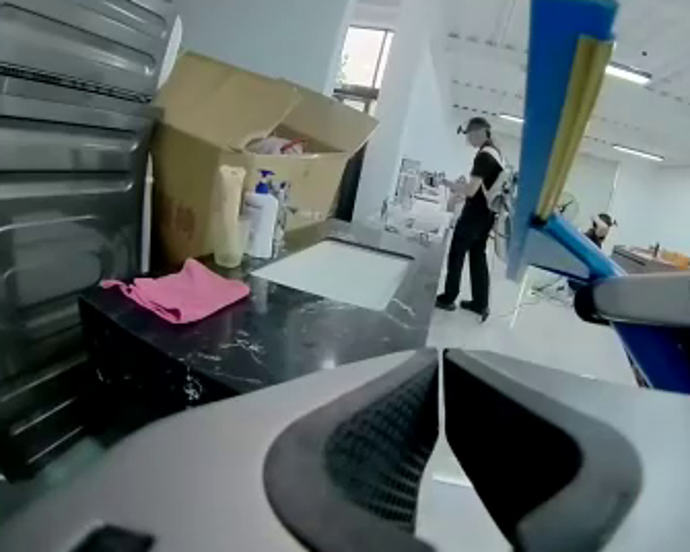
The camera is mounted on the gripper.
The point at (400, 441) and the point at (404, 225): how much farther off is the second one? 180.2 centimetres
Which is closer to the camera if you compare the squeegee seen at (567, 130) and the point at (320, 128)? The squeegee seen at (567, 130)
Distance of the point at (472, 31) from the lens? 260.5 centimetres
